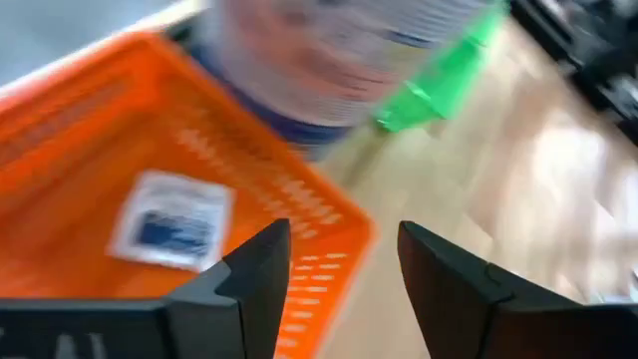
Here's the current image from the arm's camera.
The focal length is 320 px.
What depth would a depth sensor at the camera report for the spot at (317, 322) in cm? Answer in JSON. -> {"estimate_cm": 15.0}
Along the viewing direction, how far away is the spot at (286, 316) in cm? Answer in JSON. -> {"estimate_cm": 16.9}
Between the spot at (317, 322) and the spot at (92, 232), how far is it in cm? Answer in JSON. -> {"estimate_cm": 12.0}
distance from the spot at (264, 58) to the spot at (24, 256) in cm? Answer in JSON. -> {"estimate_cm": 14.1}
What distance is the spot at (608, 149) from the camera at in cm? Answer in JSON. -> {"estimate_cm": 48.2}
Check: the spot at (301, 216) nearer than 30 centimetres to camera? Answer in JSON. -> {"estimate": true}
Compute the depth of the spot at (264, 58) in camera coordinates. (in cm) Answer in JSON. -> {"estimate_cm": 12.9}
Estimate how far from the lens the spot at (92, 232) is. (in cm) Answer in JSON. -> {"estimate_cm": 16.1}
